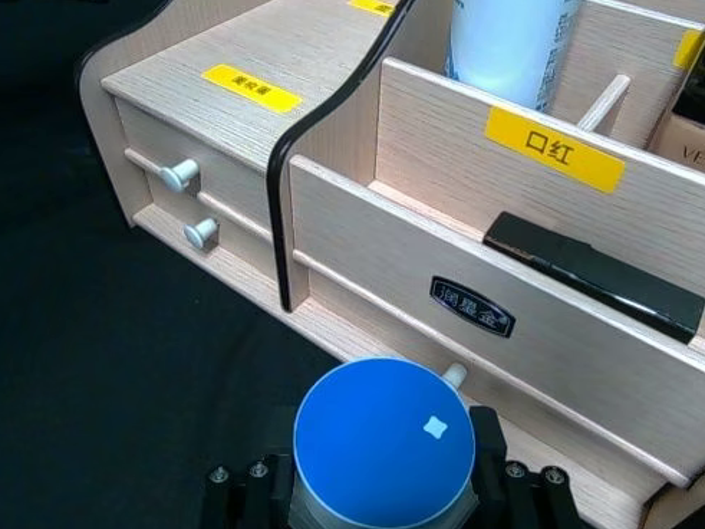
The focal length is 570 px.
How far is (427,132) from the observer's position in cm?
22.4

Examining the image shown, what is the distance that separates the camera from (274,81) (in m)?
0.247

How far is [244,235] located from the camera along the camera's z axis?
257 millimetres

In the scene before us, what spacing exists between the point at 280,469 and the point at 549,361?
0.291 ft

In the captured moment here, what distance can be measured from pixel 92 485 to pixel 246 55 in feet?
0.630

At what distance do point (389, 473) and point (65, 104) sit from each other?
13.59 inches

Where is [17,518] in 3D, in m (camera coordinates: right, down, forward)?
(-0.118, 0.090, 0.202)

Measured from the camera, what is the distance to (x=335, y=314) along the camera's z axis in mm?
256

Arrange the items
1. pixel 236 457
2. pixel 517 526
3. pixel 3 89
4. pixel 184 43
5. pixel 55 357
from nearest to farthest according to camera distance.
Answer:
pixel 517 526 → pixel 236 457 → pixel 55 357 → pixel 184 43 → pixel 3 89

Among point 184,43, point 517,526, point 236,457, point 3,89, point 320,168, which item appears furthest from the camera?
point 3,89

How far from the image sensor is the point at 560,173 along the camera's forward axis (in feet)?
0.648

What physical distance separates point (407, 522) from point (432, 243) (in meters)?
0.081

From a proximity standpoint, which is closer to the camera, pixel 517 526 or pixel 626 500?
pixel 517 526

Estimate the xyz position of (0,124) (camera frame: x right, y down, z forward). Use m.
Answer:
(-0.228, -0.091, 0.363)

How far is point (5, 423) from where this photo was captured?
22.6 cm

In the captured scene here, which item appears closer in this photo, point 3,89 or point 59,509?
point 59,509

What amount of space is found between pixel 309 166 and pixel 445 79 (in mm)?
62

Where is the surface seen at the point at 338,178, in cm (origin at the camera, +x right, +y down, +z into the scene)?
(-0.5, -2.9, 19.1)

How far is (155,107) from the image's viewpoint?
0.232 meters

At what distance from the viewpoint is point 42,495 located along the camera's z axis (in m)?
0.207

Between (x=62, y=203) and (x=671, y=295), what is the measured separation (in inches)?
11.77

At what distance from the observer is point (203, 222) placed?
269 millimetres

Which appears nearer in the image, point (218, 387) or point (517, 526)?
point (517, 526)
